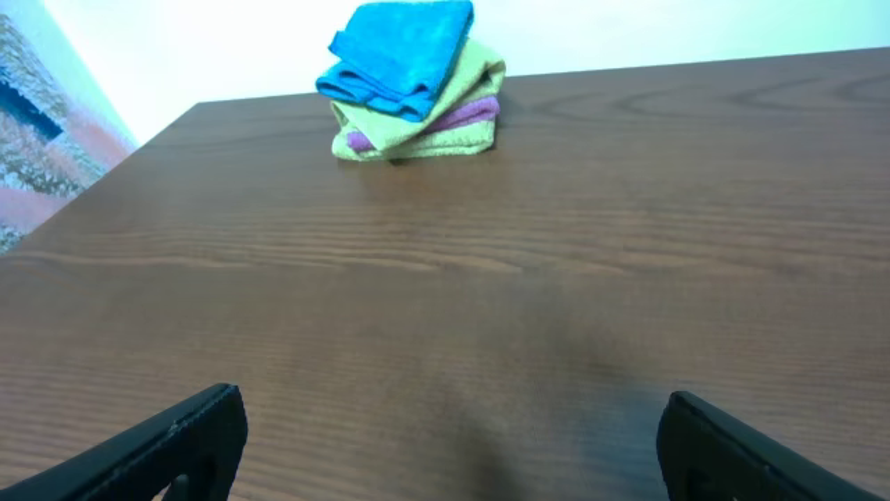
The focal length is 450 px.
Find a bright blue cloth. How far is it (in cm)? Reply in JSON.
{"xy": [397, 46], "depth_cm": 43.0}
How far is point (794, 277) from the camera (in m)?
0.281
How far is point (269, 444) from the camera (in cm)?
25.3
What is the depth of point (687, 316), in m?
0.273
